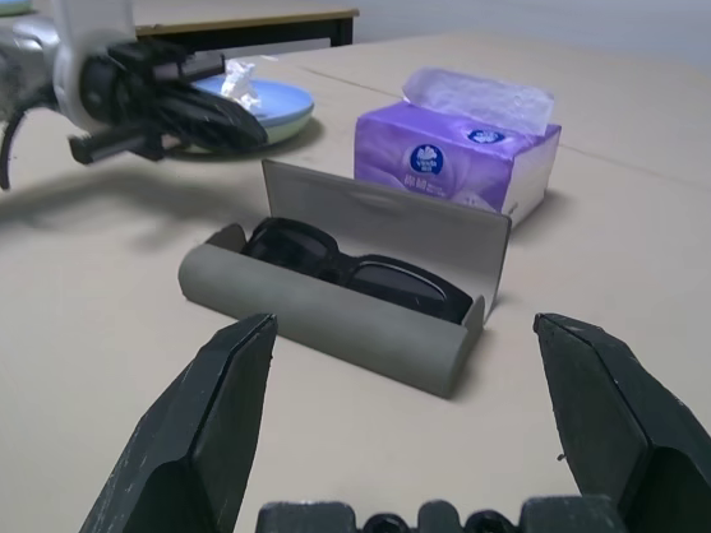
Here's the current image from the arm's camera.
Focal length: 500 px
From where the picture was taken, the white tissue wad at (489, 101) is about 34.6 cm away.
